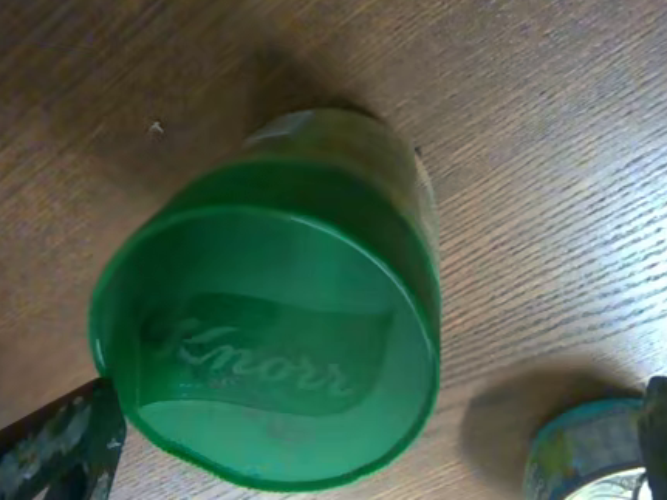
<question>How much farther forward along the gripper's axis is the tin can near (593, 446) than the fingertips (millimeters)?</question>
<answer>Around 59 mm to go.</answer>
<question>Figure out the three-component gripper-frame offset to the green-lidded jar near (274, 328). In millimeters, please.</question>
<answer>The move is 19 mm to the left, 17 mm up and 0 mm back.</answer>
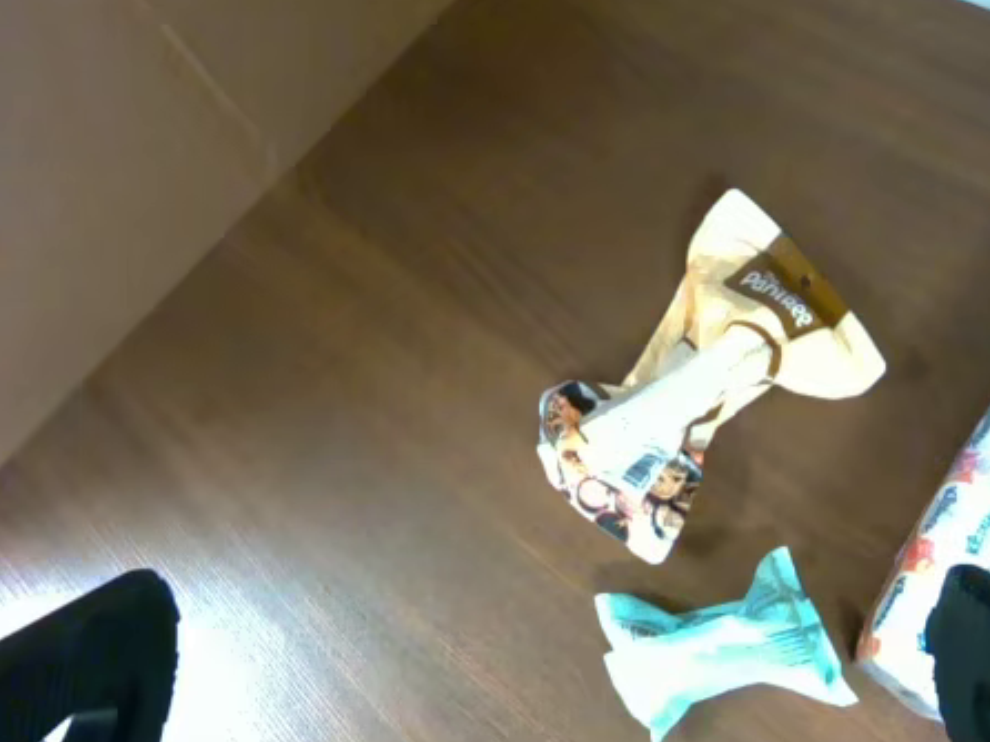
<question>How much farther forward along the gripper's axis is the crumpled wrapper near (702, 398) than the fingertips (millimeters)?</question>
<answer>Around 307 mm to go.</answer>
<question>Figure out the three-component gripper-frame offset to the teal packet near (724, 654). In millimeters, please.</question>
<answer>The move is 73 mm to the right, 225 mm down and 191 mm forward.</answer>
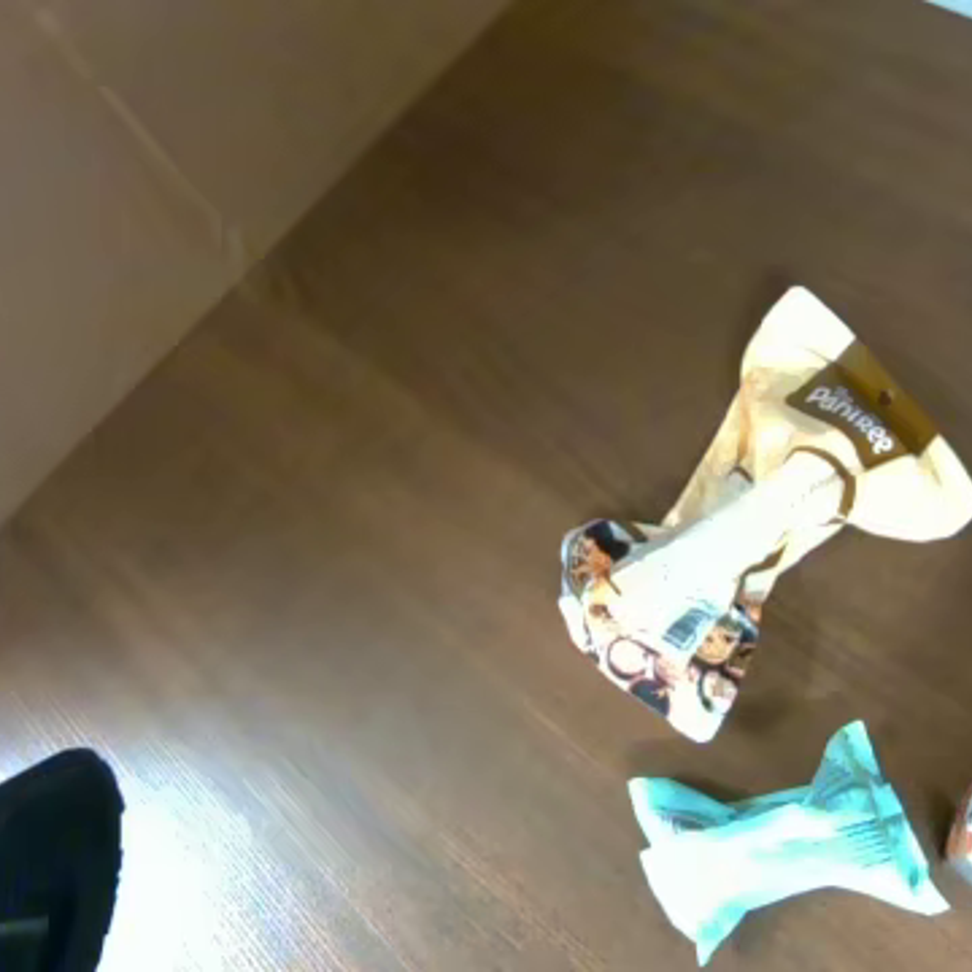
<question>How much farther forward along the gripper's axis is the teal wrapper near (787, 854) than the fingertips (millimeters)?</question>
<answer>Around 190 mm to go.</answer>
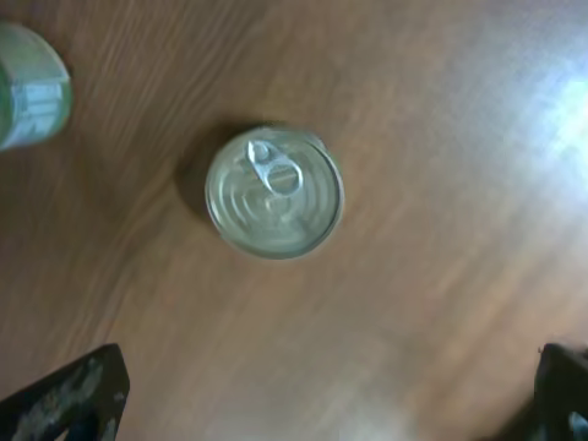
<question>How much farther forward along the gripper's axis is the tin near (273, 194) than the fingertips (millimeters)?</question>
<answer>Around 135 mm to go.</answer>
